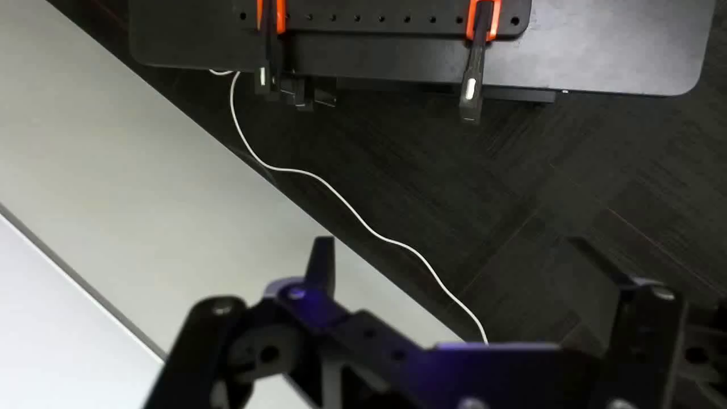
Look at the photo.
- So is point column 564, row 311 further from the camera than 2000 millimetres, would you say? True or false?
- false
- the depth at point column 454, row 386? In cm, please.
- 7.4 centimetres
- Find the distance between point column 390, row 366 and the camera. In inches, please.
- 3.2 inches
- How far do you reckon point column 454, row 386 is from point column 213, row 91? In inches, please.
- 62.0 inches
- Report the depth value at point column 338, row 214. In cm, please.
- 143.7 centimetres
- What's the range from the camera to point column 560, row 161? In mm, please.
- 1252 millimetres
